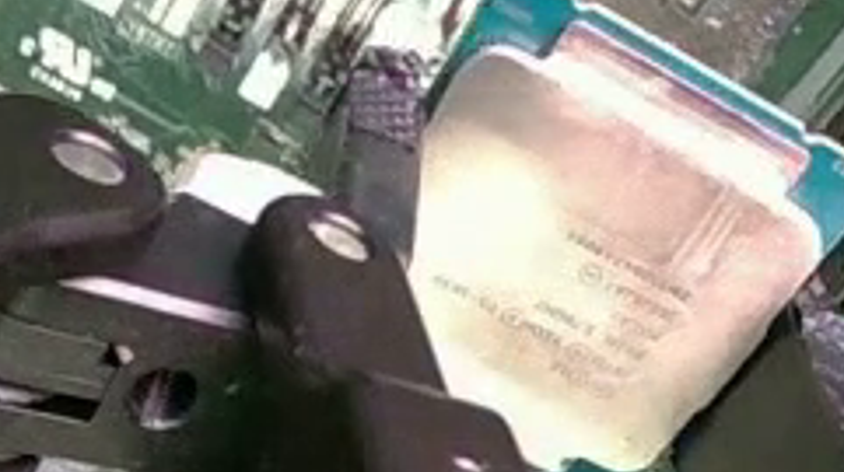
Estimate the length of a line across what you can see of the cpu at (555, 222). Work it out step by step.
Actual size ≈ 4.2 cm
Endpoints: (421, 140), (755, 346)
Apparent size = √((755 - 421)² + (346 - 140)²) = 392 px
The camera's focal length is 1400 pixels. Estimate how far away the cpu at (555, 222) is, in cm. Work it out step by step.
Depth = focal length × actual size / apparent size = 1400 × 4.2 / 392 = 15.0 cm
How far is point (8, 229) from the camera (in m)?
0.092
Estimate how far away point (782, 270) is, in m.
0.144
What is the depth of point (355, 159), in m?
0.129
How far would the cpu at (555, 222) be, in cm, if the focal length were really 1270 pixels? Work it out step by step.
Depth = focal length × actual size / apparent size = 1270 × 4.2 / 392 = 13.6 cm
